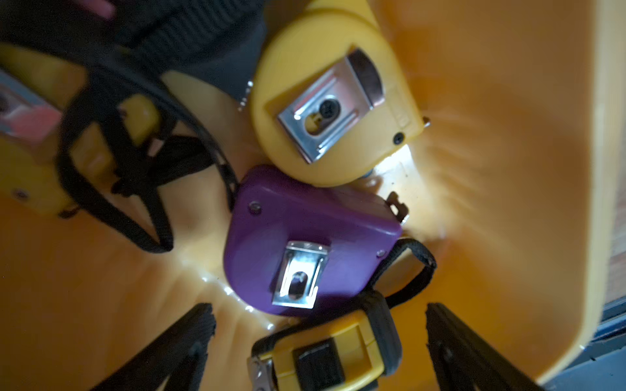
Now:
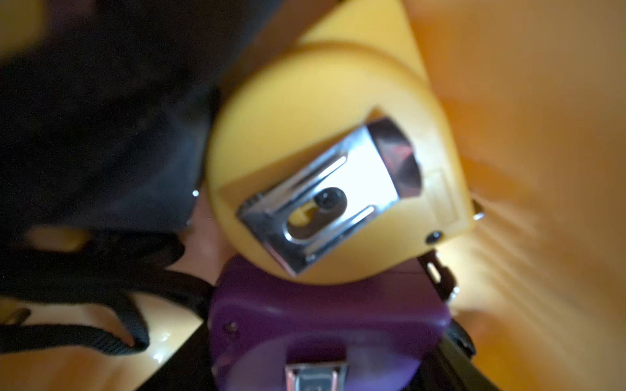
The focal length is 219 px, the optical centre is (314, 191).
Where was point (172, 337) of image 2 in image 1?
[195, 247]
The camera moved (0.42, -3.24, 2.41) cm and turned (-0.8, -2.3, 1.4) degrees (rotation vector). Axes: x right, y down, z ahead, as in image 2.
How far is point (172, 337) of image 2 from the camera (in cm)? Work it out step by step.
Same point in image 1: (195, 247)
Lens distortion: small, but non-square pixels can throw off triangulation
Depth ≈ 9.7 cm
